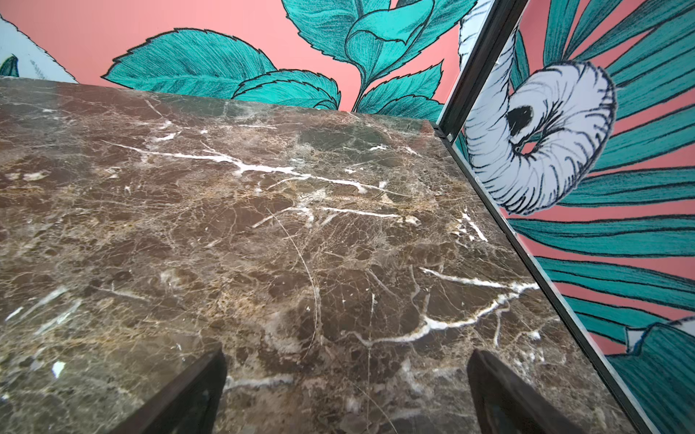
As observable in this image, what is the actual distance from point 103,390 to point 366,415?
14.9cm

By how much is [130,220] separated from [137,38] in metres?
0.28

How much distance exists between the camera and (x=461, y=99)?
0.43m

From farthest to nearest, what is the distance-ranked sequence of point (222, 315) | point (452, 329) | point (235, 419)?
point (452, 329)
point (222, 315)
point (235, 419)

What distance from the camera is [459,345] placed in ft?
0.60

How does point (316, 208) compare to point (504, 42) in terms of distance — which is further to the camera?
point (504, 42)

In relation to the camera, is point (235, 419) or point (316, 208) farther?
point (316, 208)

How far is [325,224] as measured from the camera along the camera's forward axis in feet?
0.77

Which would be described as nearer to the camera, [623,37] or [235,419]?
[235,419]

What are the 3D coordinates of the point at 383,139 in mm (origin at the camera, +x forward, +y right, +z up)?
(356, 51, 103)

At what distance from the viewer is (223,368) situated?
9.3 cm

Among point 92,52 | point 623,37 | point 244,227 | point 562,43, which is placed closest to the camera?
point 244,227

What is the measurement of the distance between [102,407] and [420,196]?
11.59 inches

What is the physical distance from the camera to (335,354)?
0.535ft

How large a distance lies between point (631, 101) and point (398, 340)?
11.72 inches

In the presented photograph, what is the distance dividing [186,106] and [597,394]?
1.614 feet

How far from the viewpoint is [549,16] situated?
1.014ft

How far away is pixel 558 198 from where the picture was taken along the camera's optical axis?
0.29m

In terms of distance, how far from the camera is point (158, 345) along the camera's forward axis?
148 mm

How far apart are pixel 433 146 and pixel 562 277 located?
0.22 m

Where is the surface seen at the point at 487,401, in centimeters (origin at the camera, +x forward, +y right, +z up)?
(8.0, 4.6, -5.8)

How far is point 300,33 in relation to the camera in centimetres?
35.1

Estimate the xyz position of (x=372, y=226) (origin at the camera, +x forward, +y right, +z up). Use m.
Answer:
(0.244, 0.025, -0.009)
